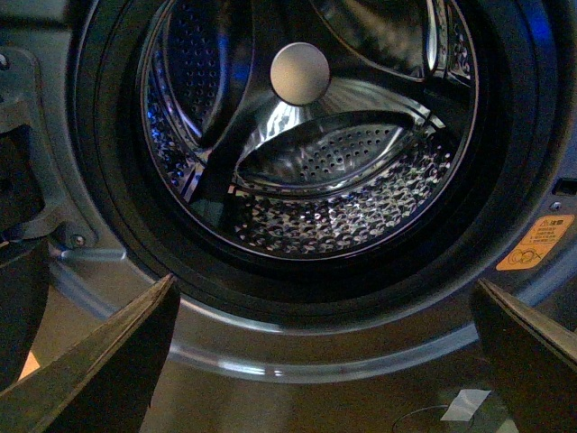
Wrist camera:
What's the distance from my viewpoint to the drum located at (x=325, y=170) (metres)? Leave out the unit. -> 0.758
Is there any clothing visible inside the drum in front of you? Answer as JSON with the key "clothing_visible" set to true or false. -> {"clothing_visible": false}
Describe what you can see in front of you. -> I'm facing the round opening of a front-loading washing machine, with a shiny perforated metal drum inside and a dark seal around it. There is an orange label on the right side of the rim and part of the open door's hinge on the left. Two dark gripper fingers reach in from the lower corners of the view.
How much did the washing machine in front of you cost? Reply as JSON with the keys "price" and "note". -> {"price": null, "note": "The price can't be told from the photo."}
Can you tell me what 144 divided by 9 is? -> 144 divided by 9 is 16.
What's the distance to pixel (x=220, y=324) from the camera position (metres)? Leave out the unit. -> 0.363
